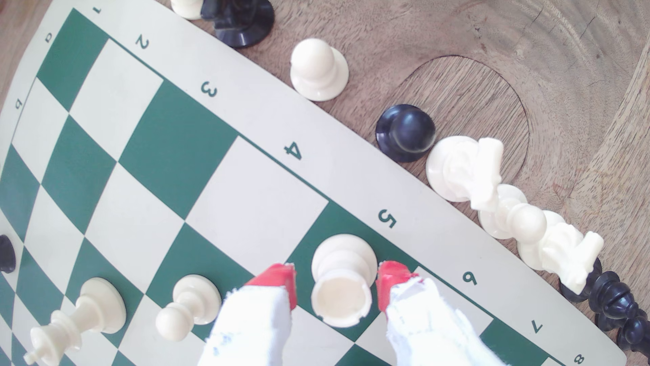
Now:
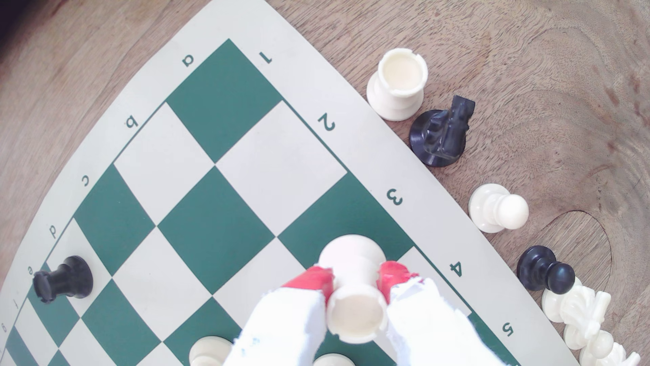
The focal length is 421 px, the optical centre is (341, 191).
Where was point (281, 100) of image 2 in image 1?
[108, 38]
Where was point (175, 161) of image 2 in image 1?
[45, 122]
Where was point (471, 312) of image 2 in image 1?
[328, 201]
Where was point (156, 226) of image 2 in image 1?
[41, 184]
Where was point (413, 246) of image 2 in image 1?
[238, 136]
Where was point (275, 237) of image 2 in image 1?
[117, 162]
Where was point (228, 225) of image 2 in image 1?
[83, 163]
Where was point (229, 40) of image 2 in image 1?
[73, 8]
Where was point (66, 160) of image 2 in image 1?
out of view
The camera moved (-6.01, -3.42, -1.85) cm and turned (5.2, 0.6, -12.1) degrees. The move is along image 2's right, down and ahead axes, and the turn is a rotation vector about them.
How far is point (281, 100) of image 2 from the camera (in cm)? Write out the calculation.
Match in image 1: (108, 38)
Lens distortion: too large to triangulate
Depth by eye: about 15.9 cm
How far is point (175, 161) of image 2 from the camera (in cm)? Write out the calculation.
Match in image 1: (45, 122)
Lens distortion: too large to triangulate
Depth by eye: about 16.1 cm
